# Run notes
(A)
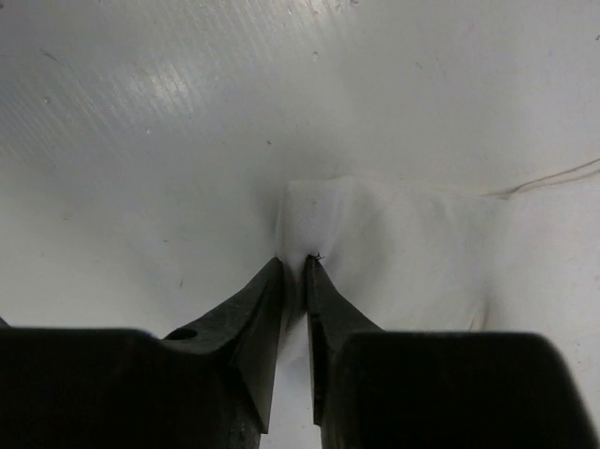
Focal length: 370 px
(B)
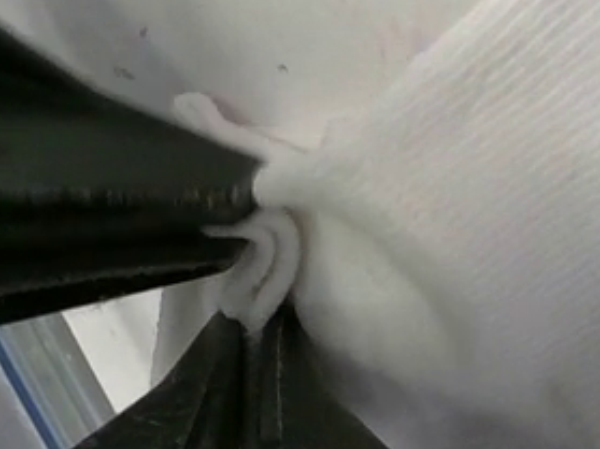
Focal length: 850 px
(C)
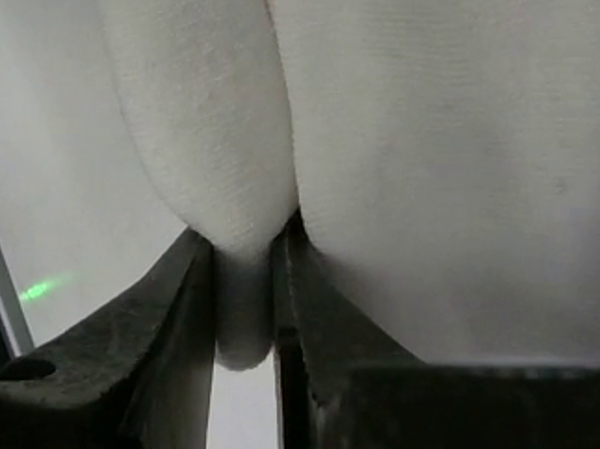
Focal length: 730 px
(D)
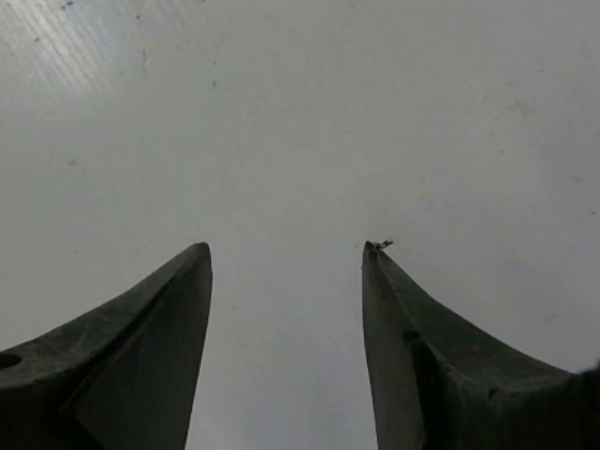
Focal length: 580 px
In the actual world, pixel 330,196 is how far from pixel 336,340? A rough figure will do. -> 3 in
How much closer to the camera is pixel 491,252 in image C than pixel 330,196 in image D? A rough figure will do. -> 6 in
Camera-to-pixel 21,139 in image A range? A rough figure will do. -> 5 in
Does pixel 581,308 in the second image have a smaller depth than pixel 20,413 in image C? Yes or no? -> no
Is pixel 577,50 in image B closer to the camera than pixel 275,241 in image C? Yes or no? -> yes
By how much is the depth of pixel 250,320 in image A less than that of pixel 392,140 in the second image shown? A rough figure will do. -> 1 in
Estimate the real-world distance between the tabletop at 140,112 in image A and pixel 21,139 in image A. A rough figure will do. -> 2 in
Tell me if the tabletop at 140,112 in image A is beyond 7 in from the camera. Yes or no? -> no
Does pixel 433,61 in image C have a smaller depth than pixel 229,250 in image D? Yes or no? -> yes
